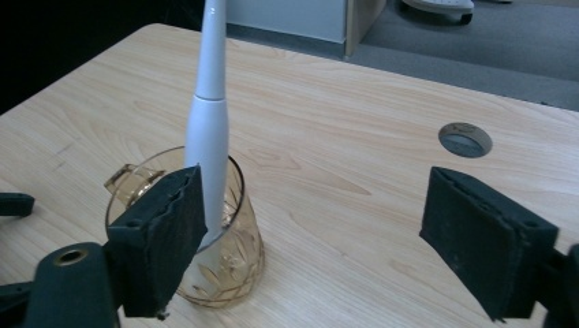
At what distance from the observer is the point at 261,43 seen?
5.187 feet

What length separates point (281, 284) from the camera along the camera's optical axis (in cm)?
22.6

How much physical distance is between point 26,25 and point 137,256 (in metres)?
1.474

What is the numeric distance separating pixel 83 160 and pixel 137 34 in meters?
0.292

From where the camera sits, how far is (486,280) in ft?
0.227

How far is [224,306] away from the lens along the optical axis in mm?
215

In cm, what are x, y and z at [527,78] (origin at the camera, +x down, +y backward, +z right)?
(-35.0, -121.0, 98.2)

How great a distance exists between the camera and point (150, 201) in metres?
0.072

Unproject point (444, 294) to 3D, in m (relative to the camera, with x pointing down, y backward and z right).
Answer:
(0.093, -0.210, 0.111)

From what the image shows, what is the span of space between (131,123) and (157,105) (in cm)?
3.9

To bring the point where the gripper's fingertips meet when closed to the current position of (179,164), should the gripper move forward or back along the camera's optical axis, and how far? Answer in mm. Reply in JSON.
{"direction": "forward", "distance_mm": 79}

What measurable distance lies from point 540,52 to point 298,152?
1.564 metres

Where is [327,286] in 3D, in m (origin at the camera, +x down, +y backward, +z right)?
(0.092, -0.222, 0.028)

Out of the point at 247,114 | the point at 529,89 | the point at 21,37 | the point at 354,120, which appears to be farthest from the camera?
the point at 529,89

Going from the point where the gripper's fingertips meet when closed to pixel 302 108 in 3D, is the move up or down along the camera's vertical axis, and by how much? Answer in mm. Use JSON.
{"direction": "up", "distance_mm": 71}

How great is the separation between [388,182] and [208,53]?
20.0 centimetres

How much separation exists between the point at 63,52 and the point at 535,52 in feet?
6.647

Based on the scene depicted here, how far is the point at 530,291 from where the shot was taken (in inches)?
2.49

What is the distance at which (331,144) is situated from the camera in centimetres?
31.1

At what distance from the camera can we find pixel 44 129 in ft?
1.226

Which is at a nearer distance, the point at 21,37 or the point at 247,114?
the point at 247,114

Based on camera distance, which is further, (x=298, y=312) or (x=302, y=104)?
(x=302, y=104)

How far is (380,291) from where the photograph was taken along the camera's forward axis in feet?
0.708

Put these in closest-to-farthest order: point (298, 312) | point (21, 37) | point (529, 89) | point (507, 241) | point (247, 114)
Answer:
point (507, 241) < point (298, 312) < point (247, 114) < point (21, 37) < point (529, 89)

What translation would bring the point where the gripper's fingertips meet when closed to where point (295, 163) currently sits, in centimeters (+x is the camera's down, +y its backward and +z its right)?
(-0.7, -18.7, -0.2)

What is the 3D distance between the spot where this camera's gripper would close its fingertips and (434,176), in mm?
43

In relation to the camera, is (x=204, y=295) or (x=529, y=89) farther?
(x=529, y=89)
